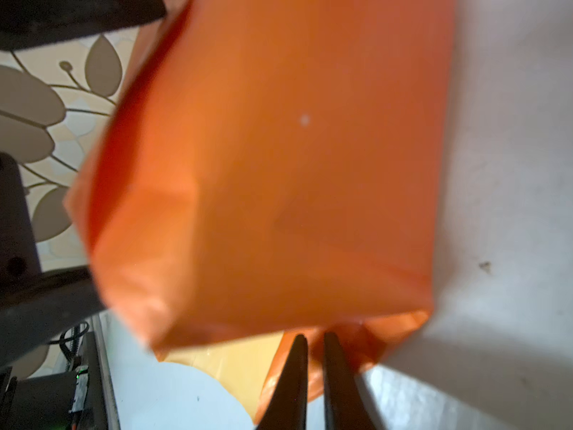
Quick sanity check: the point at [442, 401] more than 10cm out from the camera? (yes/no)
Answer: no
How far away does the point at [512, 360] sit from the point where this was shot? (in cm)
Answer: 5.6cm
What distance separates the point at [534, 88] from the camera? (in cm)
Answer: 6.0cm
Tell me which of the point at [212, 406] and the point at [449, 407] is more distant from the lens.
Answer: the point at [212, 406]
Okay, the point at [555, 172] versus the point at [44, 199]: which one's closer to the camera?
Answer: the point at [555, 172]
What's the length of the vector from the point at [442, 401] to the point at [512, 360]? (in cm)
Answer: 2.2cm
